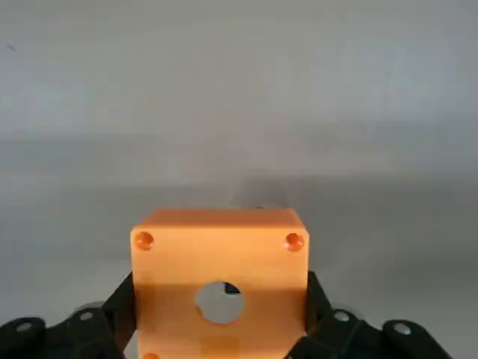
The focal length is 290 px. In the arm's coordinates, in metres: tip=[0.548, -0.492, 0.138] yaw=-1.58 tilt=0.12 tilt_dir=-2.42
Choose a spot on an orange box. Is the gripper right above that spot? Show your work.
Orange box: pixel (184, 250)
Spot straight below the gripper: (223, 204)
Offset right in the image ≈ -0.016 m
Offset up in the image ≈ 0.029 m, ignoring height (the point only appears below the landing spot because of the viewpoint)
Image right, in the arm's axes = (cos(yaw), sin(yaw)) = (cos(-1.58), sin(-1.58)) = (-0.009, -1.000)
Image up, in the arm's axes = (-sin(yaw), cos(yaw)) = (1.000, -0.009)
Move = offset right * image right + offset up * image up = -0.016 * (-0.009, -1.000) + 0.029 * (1.000, -0.009) = (0.029, 0.016) m
Goal = tip + move = (0.548, -0.492) + (0.029, 0.016) = (0.577, -0.476) m
Length of the move = sqrt(0.029^2 + 0.016^2) = 0.033 m
Lined up (within 0.02 m)? 0.033 >= 0.02, so no
